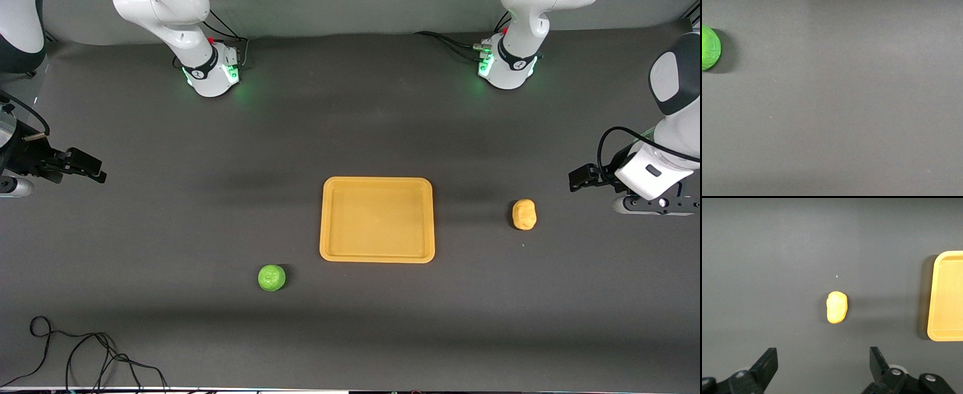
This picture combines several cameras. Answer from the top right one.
(1) Range to point column 881, row 144?
Solution: The depth is 0.56 m.
(2) depth from camera for point column 827, row 34
Solution: Looks like 0.56 m.
(3) what depth is point column 741, row 139 at
Solution: Close to 0.59 m.
(4) Is distance camera to point column 743, row 48 smaller than 0.3 m?
Solution: Nope
(5) distance from camera to point column 914, row 62?
Solution: Point column 914, row 62 sits about 0.55 m away.
(6) How far is point column 832, row 14 to point column 827, row 34?
Solution: My estimate is 0.03 m.
(7) depth from camera for point column 922, row 56
Solution: That's 0.54 m.
(8) Depth to point column 832, row 14, please.
Solution: I'd estimate 0.56 m.
